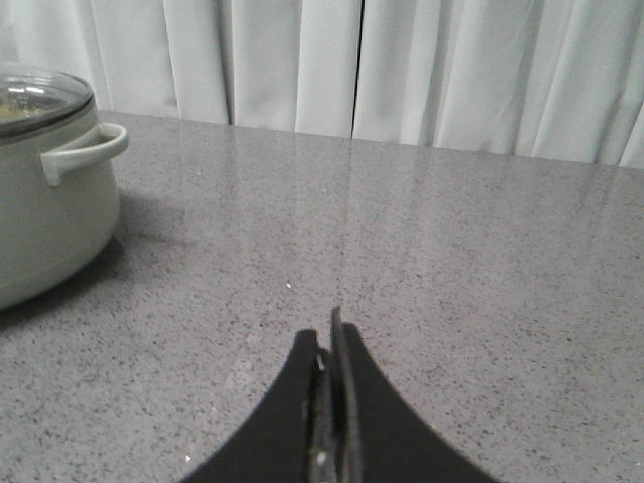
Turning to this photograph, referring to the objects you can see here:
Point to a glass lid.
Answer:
[35,96]

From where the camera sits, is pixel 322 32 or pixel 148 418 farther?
pixel 322 32

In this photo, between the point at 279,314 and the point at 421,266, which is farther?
the point at 421,266

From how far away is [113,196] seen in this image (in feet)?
1.429

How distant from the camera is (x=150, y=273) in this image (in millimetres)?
432

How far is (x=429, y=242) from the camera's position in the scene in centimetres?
50.3

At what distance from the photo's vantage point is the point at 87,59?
800 millimetres

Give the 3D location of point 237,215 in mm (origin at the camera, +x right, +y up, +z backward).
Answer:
(-87, 15, -533)

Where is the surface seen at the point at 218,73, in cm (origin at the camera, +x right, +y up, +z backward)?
(-15.5, 24.2, -77.2)

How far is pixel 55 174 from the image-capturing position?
34.5 cm

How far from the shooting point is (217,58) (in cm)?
76.3

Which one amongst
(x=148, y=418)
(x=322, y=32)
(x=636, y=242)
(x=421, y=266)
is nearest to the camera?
(x=148, y=418)

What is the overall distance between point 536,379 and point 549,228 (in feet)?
0.799

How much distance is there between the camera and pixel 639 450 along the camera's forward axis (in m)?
0.298

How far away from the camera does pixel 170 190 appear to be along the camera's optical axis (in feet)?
1.905

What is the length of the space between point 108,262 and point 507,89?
22.18 inches

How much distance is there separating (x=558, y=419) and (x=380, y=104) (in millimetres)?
534

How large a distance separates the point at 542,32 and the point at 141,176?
55.1 centimetres
